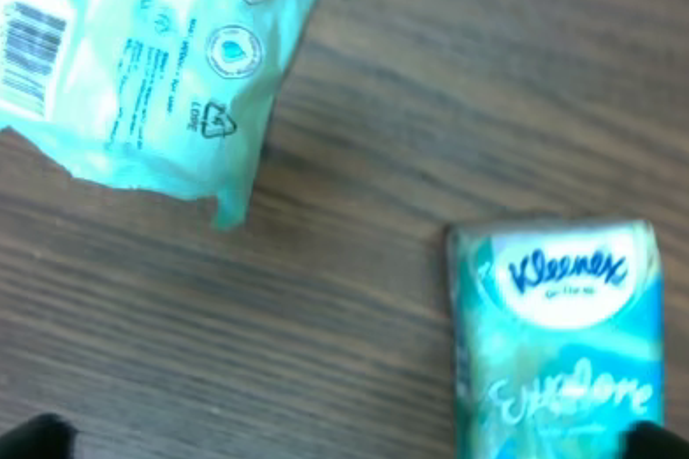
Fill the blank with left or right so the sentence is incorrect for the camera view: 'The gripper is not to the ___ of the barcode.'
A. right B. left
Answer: A
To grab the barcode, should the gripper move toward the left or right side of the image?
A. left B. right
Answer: A
